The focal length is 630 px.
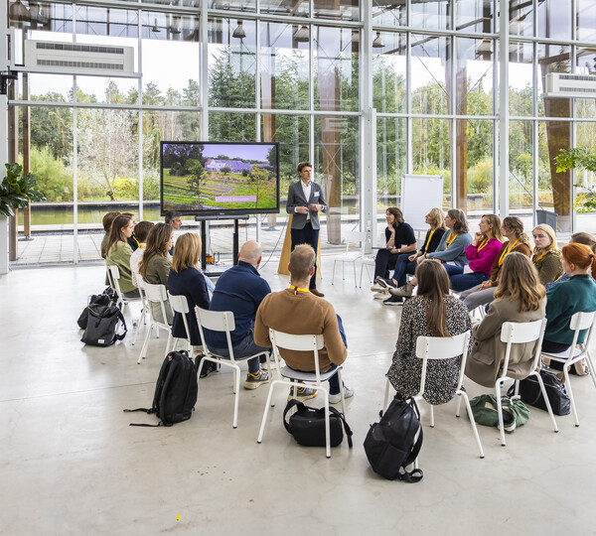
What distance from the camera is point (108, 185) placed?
1190cm

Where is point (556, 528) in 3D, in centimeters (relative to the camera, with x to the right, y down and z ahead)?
(117, 118, 283)

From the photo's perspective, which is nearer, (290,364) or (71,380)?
(290,364)

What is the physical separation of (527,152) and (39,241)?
10441 mm

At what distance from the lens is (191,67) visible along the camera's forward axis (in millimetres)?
12211

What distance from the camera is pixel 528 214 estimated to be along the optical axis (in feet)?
46.1

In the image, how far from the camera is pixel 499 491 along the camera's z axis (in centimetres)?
319

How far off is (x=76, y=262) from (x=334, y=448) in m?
9.33

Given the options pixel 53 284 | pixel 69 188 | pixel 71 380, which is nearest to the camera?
pixel 71 380

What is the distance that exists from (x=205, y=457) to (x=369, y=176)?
982 centimetres

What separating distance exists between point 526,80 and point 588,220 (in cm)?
368

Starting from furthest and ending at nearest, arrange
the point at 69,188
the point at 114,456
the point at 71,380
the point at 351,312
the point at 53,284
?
the point at 69,188 → the point at 53,284 → the point at 351,312 → the point at 71,380 → the point at 114,456

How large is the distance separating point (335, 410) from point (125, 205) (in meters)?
9.14

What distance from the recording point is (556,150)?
1422 centimetres

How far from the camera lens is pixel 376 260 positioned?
28.7ft

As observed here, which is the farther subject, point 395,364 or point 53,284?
point 53,284

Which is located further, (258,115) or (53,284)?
(258,115)

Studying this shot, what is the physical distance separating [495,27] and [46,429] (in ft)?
42.7

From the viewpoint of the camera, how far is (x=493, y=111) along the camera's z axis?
13781 millimetres

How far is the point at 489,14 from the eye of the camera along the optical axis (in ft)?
45.3

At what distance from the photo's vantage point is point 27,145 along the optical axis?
11367 millimetres

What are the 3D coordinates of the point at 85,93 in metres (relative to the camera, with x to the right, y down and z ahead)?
(-3.95, -3.24, 11.68)

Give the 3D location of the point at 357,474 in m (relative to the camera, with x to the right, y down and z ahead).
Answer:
(0.32, 1.12, 3.39)
